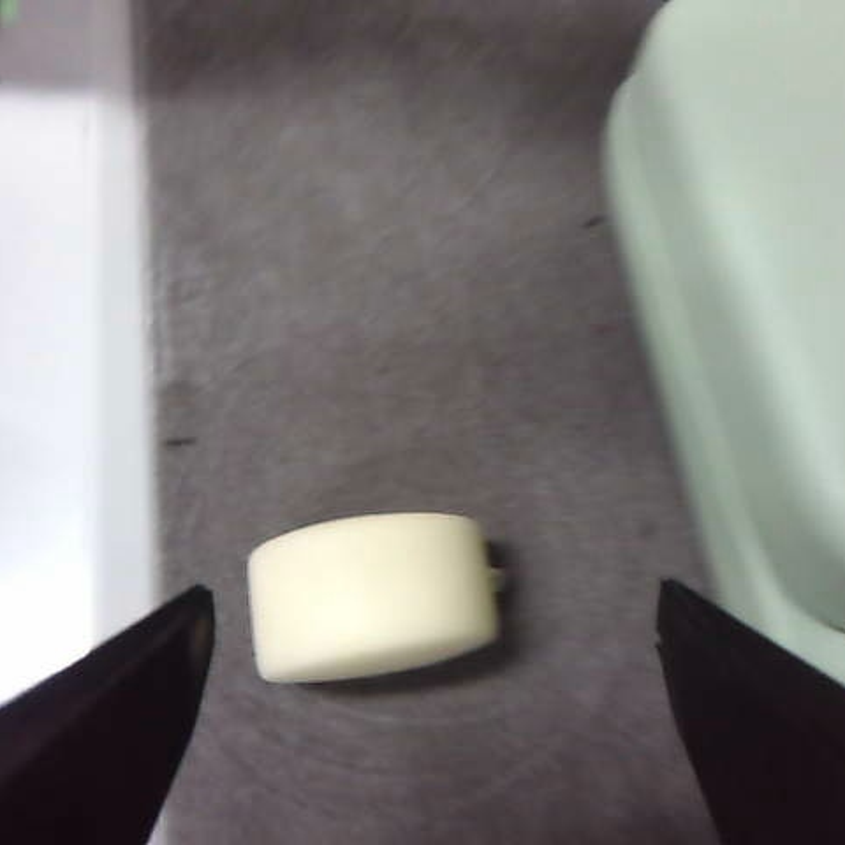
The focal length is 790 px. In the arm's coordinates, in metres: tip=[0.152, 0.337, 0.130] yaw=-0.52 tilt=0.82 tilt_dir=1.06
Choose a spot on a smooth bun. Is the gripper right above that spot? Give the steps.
Smooth bun: pixel (372, 597)
Going straight down, the gripper lands at: (435, 692)
Gap right in the picture ~ -0.015 m
Gap up in the picture ~ 0.017 m
Picture right, in the arm's axes = (cos(yaw), sin(yaw)) = (cos(-0.52), sin(-0.52)) = (0.868, -0.497)
Picture up, in the arm's axes = (-sin(yaw), cos(yaw)) = (0.497, 0.868)
Move = gap right * picture right + gap up * picture up = -0.015 * (0.868, -0.497) + 0.017 * (0.497, 0.868) = (-0.005, 0.022) m
Goal = tip + move = (0.152, 0.337) + (-0.005, 0.022) = (0.147, 0.359) m
Distance to move = sqrt((-0.005)**2 + 0.022**2) = 0.023 m
Lined up (within 0.02 m)? 0.023 >= 0.02, so no
